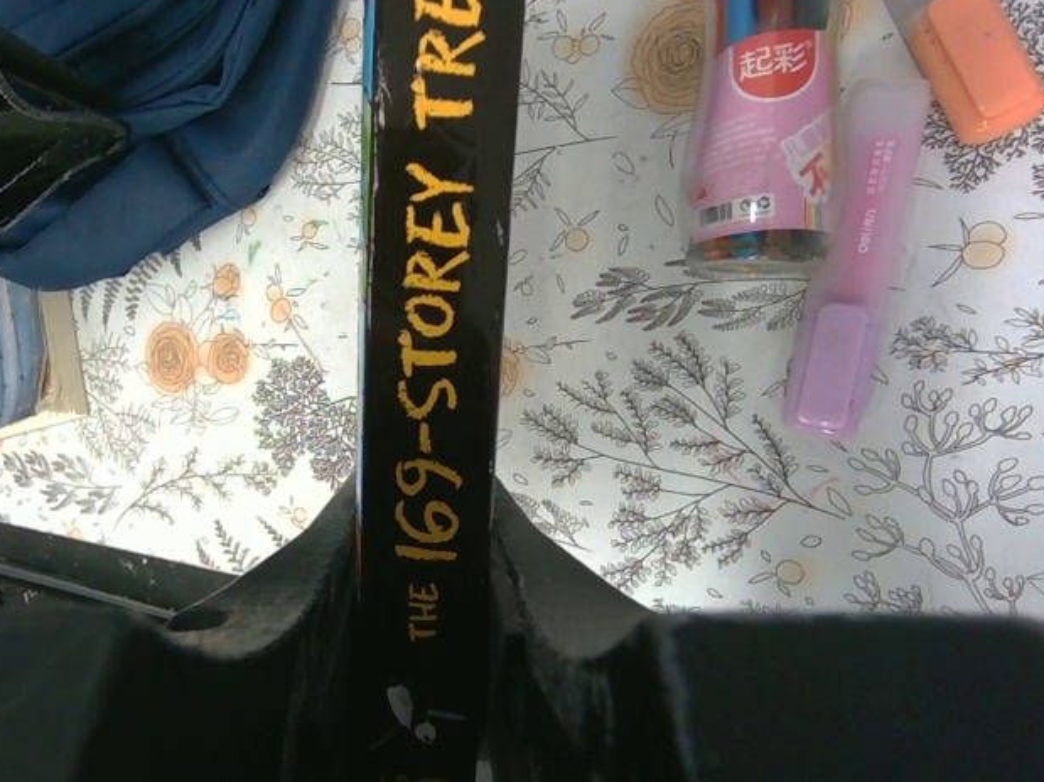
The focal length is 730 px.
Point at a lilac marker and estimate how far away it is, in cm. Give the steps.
Position in the image: (852, 285)
Opposite edges: (822, 432), (891, 78)
Size in the image = √((891 - 822)² + (432 - 78)²) = 361 px
Physical size ≈ 11.5 cm
Depth = focal length × physical size / size in the image = 730 × 11.5 / 361 = 23.3 cm
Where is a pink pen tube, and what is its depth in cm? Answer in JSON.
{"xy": [758, 133], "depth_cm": 22.0}
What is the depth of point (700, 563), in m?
0.28
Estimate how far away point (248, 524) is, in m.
0.38
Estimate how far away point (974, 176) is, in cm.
23.1
